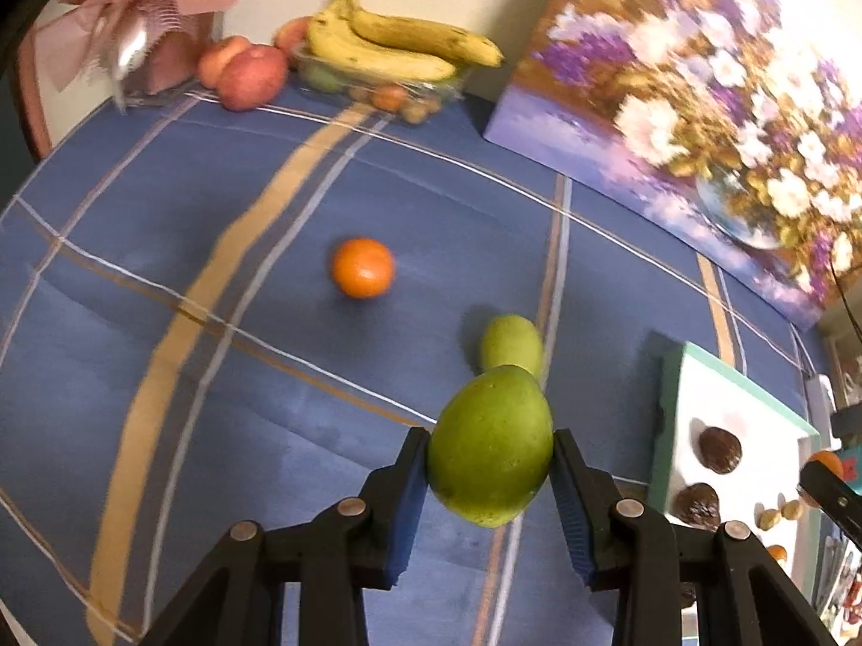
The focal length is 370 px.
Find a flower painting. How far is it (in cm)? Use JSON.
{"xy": [708, 74], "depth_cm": 24.5}
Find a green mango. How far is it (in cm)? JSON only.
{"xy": [491, 446], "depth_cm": 9.7}
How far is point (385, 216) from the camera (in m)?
0.259
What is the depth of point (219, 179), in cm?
22.3
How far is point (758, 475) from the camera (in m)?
0.280
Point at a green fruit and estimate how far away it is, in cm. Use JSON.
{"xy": [510, 343], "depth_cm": 21.2}
